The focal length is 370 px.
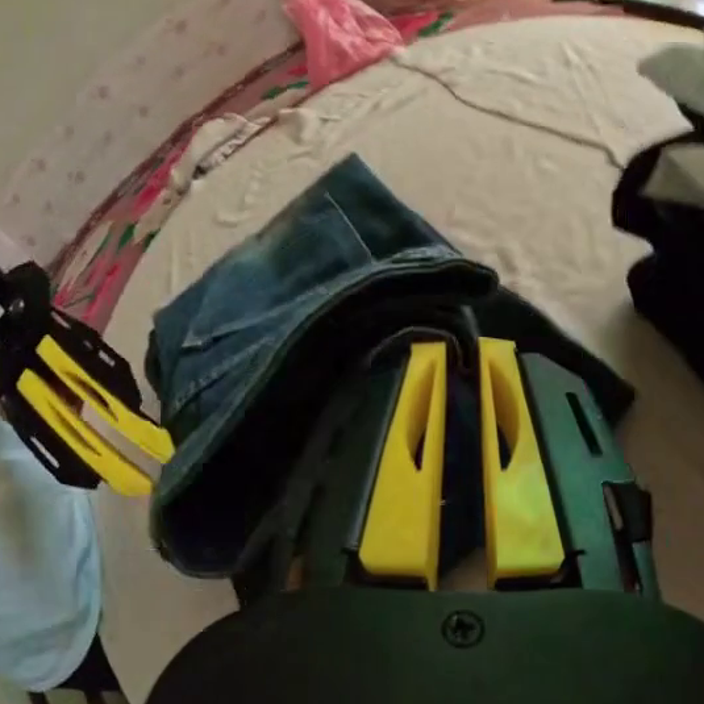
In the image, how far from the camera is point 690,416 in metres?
0.168

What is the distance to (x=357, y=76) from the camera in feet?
2.279

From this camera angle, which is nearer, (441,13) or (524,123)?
(524,123)

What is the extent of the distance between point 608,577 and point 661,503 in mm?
189

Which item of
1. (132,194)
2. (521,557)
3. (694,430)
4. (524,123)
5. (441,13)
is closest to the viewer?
(521,557)

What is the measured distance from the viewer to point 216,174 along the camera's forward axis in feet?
2.472

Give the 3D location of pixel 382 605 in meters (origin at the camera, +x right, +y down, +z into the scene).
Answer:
(0.003, 0.038, 0.049)

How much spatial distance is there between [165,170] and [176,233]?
1.257 m

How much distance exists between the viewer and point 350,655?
0.044 meters

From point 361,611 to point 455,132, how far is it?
51.5 cm

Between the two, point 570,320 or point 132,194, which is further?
point 132,194

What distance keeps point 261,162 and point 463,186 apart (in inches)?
17.84

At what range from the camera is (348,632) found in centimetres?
4.7

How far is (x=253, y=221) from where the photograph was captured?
54.5 centimetres

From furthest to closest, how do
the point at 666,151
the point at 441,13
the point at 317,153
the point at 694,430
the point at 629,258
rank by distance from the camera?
the point at 441,13 > the point at 317,153 > the point at 629,258 > the point at 694,430 > the point at 666,151

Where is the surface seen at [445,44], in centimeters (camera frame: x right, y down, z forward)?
(15.8, -67.0, 62.1)

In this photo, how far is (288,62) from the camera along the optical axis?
5.395 feet

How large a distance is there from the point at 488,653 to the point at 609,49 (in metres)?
0.764

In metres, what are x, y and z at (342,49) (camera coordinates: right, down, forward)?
(-0.078, -0.823, 0.831)

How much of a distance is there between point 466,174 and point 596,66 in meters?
0.332

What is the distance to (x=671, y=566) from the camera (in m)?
0.140

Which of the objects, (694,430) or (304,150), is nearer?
(694,430)

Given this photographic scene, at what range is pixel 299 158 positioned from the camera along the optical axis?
0.584m
